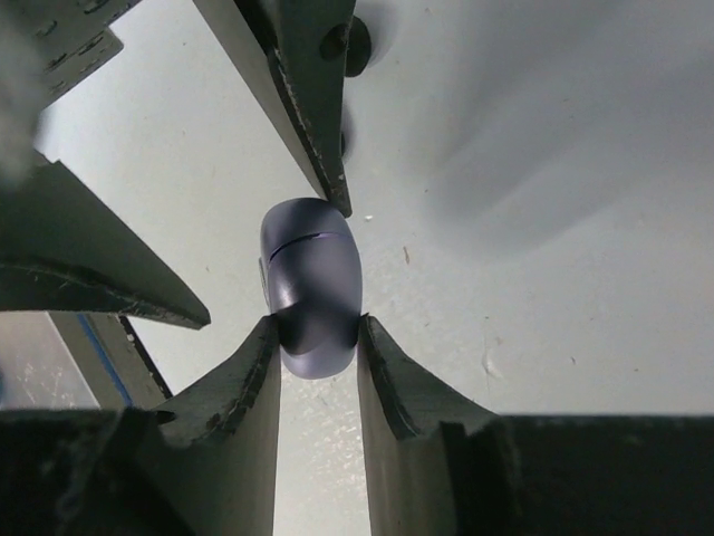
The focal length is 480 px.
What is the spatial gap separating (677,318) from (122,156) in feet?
1.000

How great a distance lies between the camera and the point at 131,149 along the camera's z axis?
293 mm

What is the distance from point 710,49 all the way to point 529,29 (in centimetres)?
4.7

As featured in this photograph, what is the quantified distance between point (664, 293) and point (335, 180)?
106 mm

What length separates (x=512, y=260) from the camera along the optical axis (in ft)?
0.578

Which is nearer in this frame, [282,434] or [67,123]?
[282,434]

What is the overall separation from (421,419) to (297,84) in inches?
2.96

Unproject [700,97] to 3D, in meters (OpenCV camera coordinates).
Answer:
(0.091, -0.046, 0.134)

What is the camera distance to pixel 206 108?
243 millimetres

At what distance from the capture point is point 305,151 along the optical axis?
0.133 metres

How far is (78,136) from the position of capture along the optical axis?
32.5 cm

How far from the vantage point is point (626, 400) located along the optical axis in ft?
0.550

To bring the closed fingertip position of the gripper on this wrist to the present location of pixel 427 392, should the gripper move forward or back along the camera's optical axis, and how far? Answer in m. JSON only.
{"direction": "back", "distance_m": 0.062}

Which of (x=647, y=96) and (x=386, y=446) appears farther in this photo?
(x=647, y=96)

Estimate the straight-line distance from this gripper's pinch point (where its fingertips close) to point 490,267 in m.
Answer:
0.071

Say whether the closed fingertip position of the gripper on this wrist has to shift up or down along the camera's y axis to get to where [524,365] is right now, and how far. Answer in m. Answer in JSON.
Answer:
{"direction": "down", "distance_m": 0.019}

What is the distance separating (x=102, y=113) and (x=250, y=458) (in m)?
0.304

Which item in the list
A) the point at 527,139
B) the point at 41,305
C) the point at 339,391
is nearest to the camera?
the point at 41,305

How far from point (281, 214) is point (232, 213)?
126 millimetres

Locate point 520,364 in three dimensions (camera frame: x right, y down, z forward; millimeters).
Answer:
(62, 37, 186)

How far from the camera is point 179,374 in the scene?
338 mm

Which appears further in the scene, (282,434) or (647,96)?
(282,434)

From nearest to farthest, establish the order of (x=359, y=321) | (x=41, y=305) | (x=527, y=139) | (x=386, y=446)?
(x=386, y=446) → (x=41, y=305) → (x=359, y=321) → (x=527, y=139)

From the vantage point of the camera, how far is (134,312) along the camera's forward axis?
126mm

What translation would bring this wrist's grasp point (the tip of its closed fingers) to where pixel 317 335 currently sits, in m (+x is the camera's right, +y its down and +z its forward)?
(0.000, 0.001, -0.016)

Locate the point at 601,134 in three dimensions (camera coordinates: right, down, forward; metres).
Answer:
(0.073, -0.040, 0.149)

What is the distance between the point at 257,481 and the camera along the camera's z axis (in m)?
0.078
